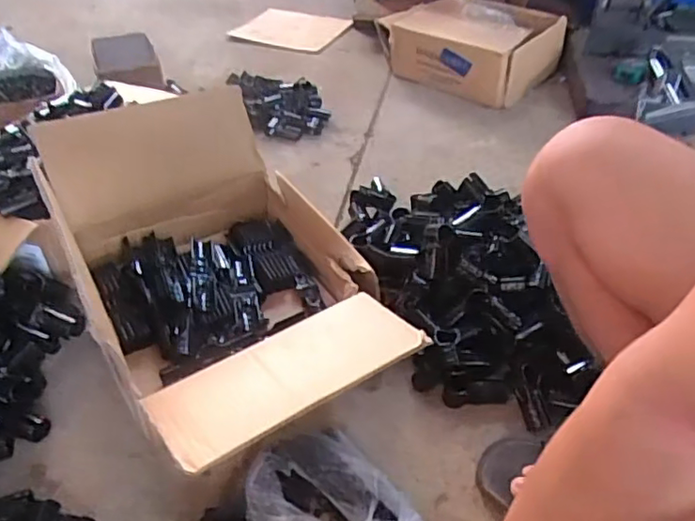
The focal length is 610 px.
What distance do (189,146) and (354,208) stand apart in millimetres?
314

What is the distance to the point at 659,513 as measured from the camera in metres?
0.367

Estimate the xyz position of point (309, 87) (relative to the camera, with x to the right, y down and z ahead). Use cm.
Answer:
(-9.0, -41.1, 144.7)

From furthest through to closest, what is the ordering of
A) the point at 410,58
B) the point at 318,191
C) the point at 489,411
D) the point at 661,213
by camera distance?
the point at 410,58
the point at 318,191
the point at 489,411
the point at 661,213

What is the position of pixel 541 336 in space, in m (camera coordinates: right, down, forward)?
(0.259, 0.101, 0.808)

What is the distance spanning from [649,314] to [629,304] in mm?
16

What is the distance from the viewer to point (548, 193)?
0.506m

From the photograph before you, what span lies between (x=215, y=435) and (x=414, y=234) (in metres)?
0.505

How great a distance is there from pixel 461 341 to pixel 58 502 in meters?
0.534

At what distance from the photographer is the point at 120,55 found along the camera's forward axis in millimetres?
1573

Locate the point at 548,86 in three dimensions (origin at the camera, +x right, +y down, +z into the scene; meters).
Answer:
(0.494, -0.428, 1.494)

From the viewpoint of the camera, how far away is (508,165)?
1.198 meters

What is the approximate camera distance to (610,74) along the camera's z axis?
138.9cm

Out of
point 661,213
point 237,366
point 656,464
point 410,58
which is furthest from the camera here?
point 410,58

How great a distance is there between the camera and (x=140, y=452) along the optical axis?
75.7cm

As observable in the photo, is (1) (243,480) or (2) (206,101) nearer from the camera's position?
(1) (243,480)

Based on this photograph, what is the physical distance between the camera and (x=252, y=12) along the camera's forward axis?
211.9 cm

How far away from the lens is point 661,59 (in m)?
1.373

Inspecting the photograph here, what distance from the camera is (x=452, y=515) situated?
26.98 inches

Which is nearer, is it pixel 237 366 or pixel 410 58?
pixel 237 366

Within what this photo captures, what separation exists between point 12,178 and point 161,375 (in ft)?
1.452

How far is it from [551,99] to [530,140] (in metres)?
0.279

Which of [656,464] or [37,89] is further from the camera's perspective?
[37,89]
